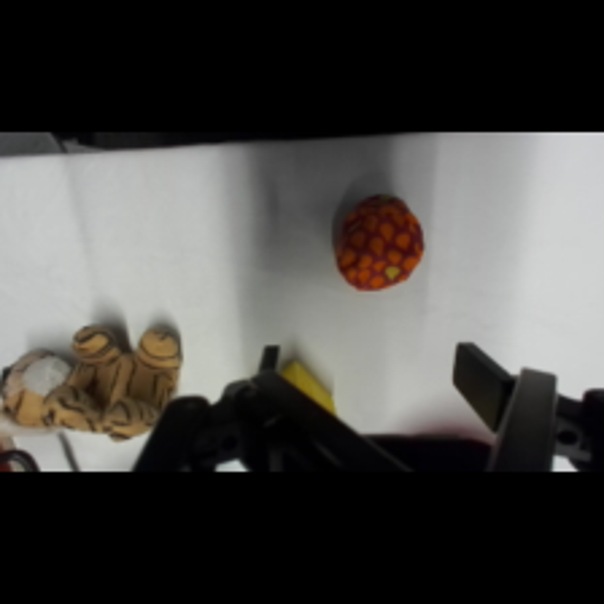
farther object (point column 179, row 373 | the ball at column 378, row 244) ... Point column 179, row 373
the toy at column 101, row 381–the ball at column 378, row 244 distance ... 23.7 cm
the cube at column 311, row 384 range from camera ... 28.7 cm
